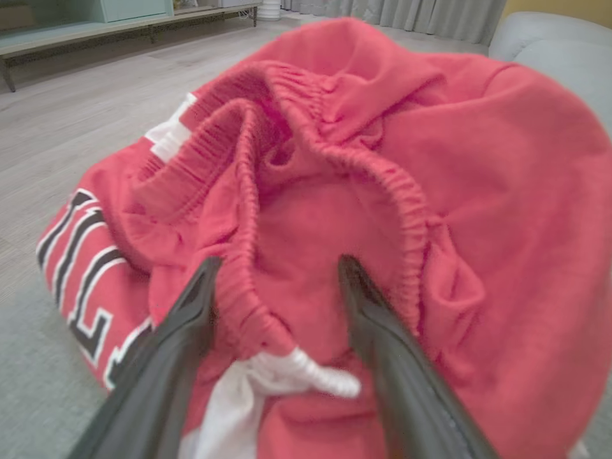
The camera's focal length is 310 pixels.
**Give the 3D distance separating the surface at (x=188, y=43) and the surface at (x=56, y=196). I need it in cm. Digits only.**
166.0

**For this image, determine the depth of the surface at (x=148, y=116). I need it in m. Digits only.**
1.124

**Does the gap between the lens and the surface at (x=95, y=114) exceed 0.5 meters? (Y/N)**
Y

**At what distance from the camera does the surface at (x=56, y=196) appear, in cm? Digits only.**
74.6

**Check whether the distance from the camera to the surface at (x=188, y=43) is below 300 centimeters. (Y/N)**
Y

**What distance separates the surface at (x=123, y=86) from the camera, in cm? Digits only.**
132.2

